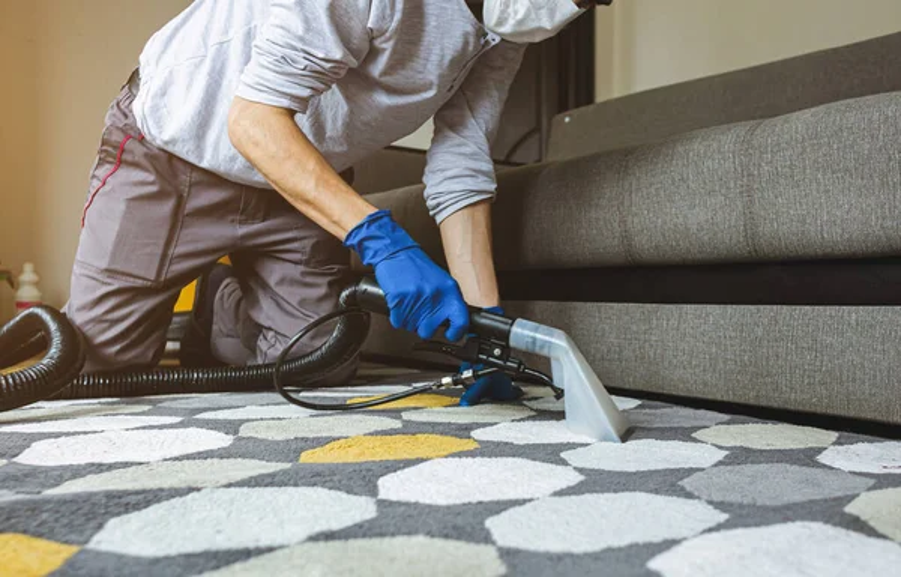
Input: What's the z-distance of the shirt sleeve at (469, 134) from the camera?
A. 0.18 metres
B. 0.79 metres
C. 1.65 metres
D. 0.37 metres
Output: C
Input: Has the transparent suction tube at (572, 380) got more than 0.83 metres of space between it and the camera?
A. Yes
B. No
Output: A
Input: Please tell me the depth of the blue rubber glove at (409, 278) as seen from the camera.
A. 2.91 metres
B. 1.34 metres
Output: B
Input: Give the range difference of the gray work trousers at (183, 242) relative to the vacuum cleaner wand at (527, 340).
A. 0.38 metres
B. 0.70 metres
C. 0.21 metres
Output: A
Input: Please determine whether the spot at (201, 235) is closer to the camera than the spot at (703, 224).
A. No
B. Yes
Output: A
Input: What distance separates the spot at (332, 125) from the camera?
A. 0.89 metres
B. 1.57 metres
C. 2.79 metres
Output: B
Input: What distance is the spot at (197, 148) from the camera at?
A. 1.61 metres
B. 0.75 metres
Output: A
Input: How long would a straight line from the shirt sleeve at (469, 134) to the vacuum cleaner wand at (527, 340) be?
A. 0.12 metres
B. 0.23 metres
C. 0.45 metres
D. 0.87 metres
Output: C
